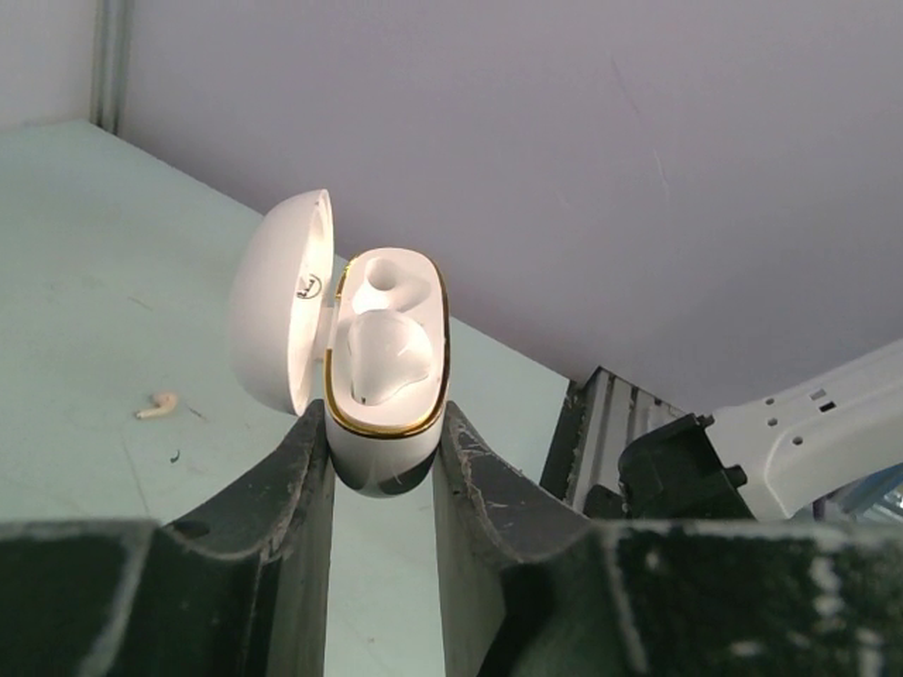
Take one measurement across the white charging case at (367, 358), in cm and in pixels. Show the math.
Actual size: about 4.2 cm
Edges: (237, 274), (443, 408)
Apparent size = sqrt((443 - 237)^2 + (408 - 274)^2) = 246 px
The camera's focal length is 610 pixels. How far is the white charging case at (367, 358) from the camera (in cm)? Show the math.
Depth = focal length * actual size / apparent size = 610 * 4.2 / 246 = 10.4 cm
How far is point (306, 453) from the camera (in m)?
0.107
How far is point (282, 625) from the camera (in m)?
0.067
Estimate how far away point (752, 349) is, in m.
0.658
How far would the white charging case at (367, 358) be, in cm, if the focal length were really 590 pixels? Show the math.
Depth = focal length * actual size / apparent size = 590 * 4.2 / 246 = 10.1 cm
